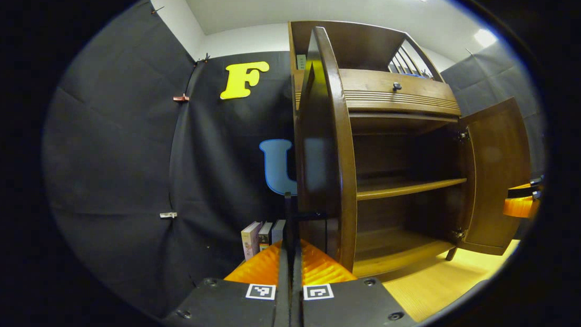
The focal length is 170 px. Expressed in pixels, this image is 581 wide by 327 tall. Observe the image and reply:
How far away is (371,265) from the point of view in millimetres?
449

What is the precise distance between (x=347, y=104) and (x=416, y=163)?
1.943 ft

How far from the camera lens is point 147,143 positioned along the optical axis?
565mm

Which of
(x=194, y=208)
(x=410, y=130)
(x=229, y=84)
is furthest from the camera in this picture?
(x=229, y=84)

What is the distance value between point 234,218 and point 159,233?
421mm

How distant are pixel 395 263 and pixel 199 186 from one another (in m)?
0.976

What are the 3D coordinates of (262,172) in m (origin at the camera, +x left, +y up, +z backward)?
(0.142, -0.050, -0.844)

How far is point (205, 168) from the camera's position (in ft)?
2.682

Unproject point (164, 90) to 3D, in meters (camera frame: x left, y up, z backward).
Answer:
(0.687, 0.445, -0.640)

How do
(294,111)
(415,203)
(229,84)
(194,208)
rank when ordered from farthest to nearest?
(229,84) → (194,208) → (415,203) → (294,111)

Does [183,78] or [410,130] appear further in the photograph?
[183,78]

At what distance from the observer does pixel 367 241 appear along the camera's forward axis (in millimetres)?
633

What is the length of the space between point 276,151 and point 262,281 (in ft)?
2.685

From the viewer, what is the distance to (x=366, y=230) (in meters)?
0.697

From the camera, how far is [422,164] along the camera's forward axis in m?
0.630

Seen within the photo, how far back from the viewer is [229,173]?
2.733 ft

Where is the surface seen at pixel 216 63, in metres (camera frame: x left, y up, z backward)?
(0.521, 0.800, -0.907)

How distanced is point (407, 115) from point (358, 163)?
0.379 metres

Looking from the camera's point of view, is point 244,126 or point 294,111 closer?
point 294,111

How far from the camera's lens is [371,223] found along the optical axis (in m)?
0.696

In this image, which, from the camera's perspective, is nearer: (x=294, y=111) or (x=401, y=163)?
(x=294, y=111)

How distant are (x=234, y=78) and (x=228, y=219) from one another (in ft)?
3.073

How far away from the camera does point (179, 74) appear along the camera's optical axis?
741 millimetres
